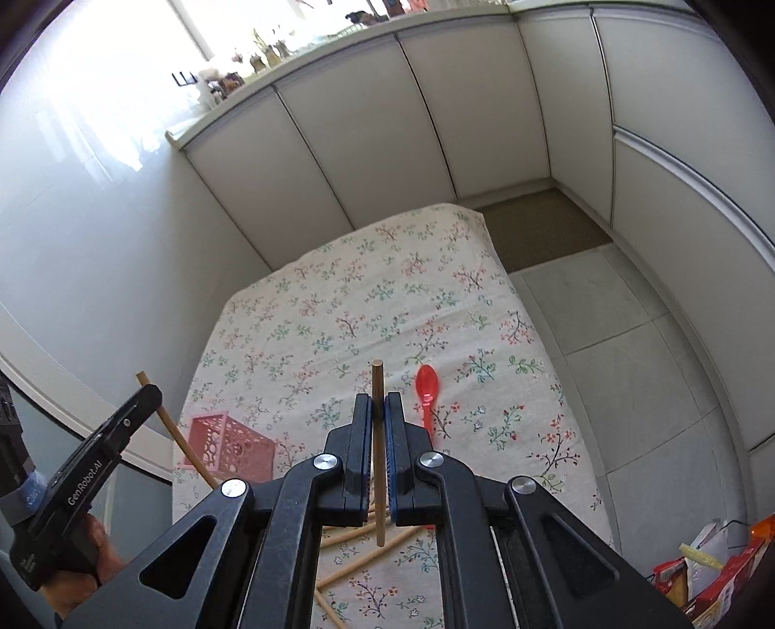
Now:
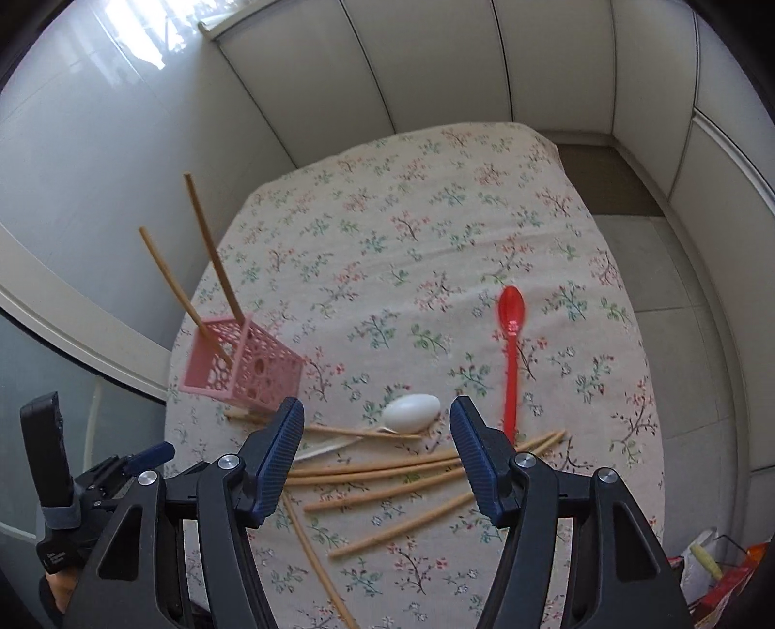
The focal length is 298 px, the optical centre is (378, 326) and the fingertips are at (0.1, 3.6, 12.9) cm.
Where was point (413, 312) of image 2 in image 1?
[353, 397]
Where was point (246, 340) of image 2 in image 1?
[225, 429]
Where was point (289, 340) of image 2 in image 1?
[263, 428]
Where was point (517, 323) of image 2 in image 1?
[431, 395]
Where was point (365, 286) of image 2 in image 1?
[318, 380]
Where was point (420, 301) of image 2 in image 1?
[358, 388]
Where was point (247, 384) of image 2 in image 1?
[229, 462]
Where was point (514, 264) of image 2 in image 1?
[431, 344]
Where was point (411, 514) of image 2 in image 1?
[363, 552]
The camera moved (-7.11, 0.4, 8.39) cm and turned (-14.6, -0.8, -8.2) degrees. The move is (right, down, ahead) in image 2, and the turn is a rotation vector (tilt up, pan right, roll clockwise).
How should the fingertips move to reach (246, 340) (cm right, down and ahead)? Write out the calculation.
Same point in image 1: (225, 429)
Lens distortion: too large to triangulate
Estimated depth ≈ 24.0 cm
Right of the camera ≈ -11.4 cm
Down from the camera ≈ 1.2 cm
Offset = (right, down, depth) − fingertips = (-11.4, 1.2, 24.0) − (0.1, 3.6, 12.9) = (-11.5, -2.4, 11.1) cm
Would the fingertips close on that exact spot? no
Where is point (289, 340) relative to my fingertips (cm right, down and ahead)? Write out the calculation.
Same point in image 1: (263, 428)
Lens distortion: too large to triangulate
Estimated depth ≈ 34.6 cm
Right of the camera ≈ -10.7 cm
Down from the camera ≈ 1.6 cm
Offset = (right, down, depth) − fingertips = (-10.7, 1.6, 34.6) − (0.1, 3.6, 12.9) = (-10.8, -2.0, 21.7) cm
Would the fingertips close on that exact spot? no
